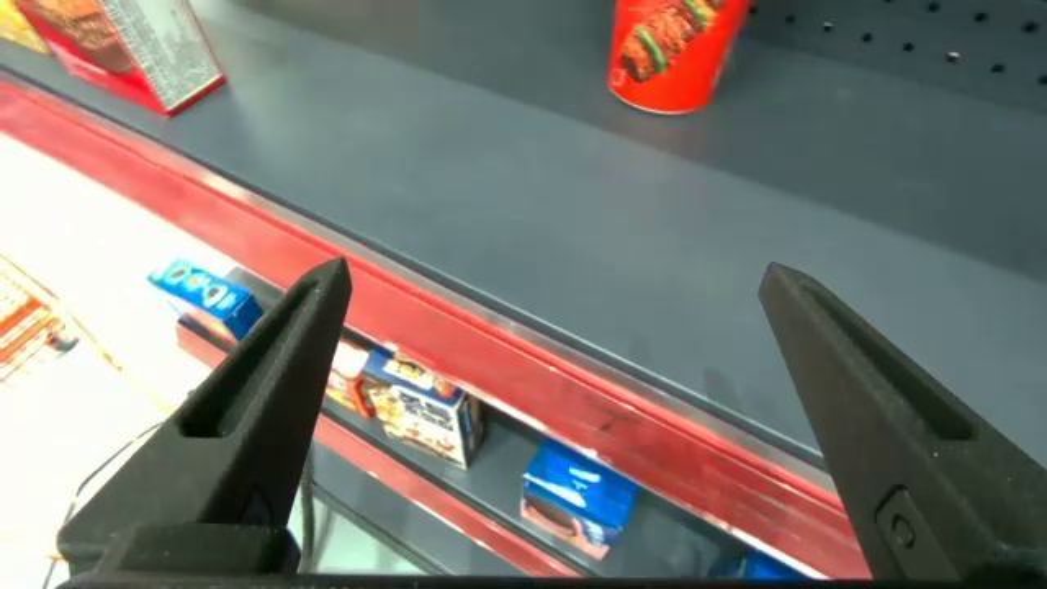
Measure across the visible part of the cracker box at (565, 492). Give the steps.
Physical size ≈ 9.3 cm
Edge pixels: (527, 471), (624, 526)
Size in the image = √((624 - 527)² + (526 - 471)²) = 112 px
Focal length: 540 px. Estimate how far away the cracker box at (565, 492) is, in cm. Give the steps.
Distance = focal length · physical size / size in the image = 540 · 9.3 / 112 = 44.8 cm
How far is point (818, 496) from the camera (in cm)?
22.0
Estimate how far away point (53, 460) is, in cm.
115.8
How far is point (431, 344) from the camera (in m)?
0.29
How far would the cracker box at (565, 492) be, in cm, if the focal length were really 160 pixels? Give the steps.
Distance = focal length · physical size / size in the image = 160 · 9.3 / 112 = 13.3 cm
